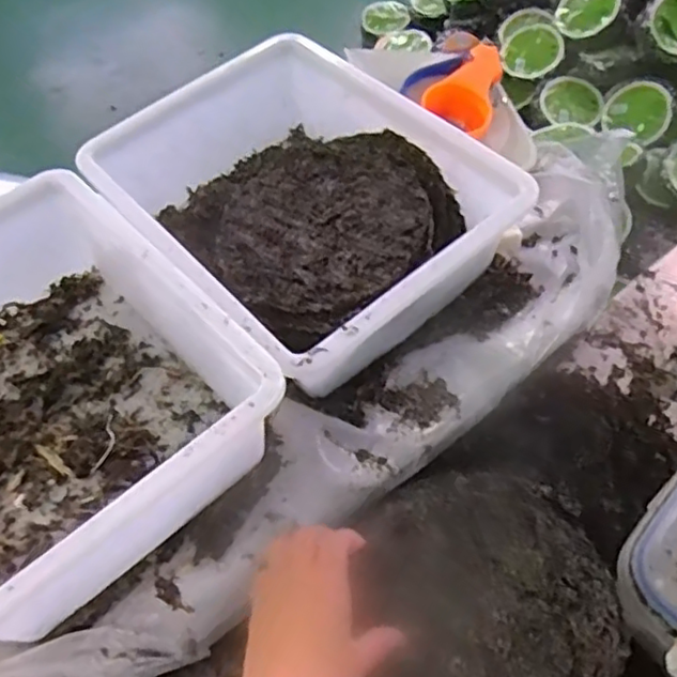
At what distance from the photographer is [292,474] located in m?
0.563

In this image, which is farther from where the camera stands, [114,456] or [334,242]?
[334,242]

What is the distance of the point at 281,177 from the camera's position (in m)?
0.693

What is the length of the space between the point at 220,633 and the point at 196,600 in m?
0.050

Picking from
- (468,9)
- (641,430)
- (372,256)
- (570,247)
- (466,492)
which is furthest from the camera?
(468,9)

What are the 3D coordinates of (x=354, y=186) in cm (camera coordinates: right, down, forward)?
(1.6, -14.8, 66.6)

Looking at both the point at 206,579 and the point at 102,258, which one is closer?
the point at 206,579

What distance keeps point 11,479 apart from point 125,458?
99mm

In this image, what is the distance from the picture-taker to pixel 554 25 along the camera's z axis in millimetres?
1865

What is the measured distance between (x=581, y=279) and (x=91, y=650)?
53.6cm

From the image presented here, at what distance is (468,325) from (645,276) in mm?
366

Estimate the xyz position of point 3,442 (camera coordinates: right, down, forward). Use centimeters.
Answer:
(-29.2, 9.1, 59.6)

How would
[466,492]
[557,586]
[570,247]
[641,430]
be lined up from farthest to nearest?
[641,430] > [570,247] > [466,492] > [557,586]

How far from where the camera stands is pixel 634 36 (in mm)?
1690

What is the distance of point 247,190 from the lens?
2.266ft

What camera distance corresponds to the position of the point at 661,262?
892mm

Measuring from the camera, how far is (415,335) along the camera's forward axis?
25.47 inches

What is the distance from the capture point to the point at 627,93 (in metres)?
1.732

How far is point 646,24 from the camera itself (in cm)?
166.1

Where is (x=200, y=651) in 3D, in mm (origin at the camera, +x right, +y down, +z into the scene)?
(-107, 243, 530)

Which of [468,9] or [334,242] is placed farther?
[468,9]

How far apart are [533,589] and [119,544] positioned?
29.2 cm

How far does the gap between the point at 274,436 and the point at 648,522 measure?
0.315m
